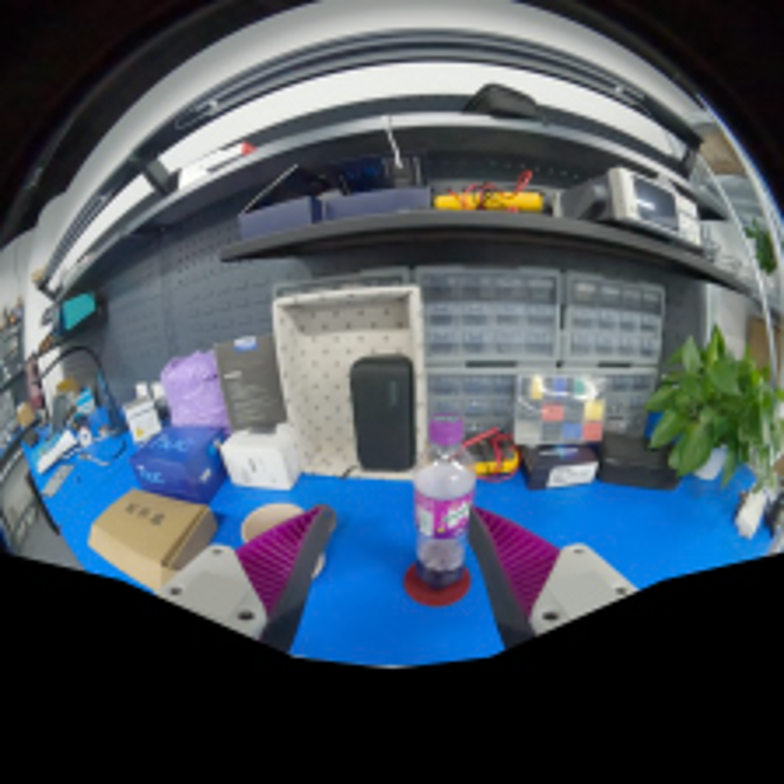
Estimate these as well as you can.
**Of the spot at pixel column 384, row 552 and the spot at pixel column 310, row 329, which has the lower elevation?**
The spot at pixel column 384, row 552 is lower.

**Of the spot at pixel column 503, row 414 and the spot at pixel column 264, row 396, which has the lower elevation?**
The spot at pixel column 503, row 414 is lower.

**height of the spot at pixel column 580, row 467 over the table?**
Its height is 43 millimetres.

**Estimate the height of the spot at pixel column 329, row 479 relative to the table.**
It's 0 millimetres up.

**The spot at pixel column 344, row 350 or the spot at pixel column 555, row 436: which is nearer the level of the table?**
It's the spot at pixel column 555, row 436.

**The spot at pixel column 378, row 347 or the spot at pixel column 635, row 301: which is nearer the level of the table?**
The spot at pixel column 378, row 347 is lower.

